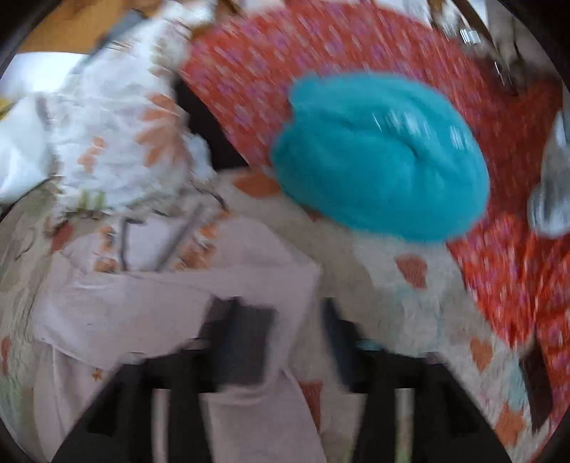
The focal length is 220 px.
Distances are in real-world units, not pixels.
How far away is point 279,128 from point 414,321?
1.344ft

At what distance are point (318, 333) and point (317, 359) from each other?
24 mm

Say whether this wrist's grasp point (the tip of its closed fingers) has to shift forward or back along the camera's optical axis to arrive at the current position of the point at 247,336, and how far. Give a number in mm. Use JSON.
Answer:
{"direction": "forward", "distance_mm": 32}

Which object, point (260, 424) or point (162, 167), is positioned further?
point (162, 167)

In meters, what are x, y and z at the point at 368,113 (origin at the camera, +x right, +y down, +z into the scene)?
(0.098, -0.148, 0.202)

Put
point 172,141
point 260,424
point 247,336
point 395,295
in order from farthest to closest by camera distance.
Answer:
point 172,141 > point 395,295 > point 247,336 > point 260,424

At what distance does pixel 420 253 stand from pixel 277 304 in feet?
0.756

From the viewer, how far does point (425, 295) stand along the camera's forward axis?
0.762 feet

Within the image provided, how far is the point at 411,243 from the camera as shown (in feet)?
0.939

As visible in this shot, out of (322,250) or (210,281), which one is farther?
(322,250)

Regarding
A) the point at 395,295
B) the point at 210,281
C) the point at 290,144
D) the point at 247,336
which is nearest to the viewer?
the point at 247,336

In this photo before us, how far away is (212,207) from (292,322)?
0.759 feet

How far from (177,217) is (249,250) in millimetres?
159

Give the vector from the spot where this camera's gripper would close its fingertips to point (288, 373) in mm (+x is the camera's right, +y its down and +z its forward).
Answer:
(4, 59, 12)

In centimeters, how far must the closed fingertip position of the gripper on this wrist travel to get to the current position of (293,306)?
5.6

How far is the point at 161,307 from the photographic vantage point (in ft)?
0.594

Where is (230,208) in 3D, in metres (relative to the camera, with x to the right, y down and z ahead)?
(-0.079, -0.056, 0.327)

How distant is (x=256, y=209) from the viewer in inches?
12.70

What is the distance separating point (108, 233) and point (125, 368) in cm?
35.5

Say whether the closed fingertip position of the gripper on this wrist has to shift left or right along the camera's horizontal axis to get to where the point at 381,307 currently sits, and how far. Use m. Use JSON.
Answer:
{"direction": "right", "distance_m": 0.113}

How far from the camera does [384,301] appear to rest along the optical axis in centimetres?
23.0

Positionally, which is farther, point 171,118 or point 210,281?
point 171,118

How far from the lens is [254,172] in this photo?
15.74 inches

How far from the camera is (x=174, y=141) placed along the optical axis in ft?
1.015

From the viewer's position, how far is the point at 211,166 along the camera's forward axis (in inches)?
15.39

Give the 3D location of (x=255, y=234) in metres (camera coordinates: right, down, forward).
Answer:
(-0.031, -0.011, 0.259)

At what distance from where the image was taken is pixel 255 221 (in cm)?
28.6
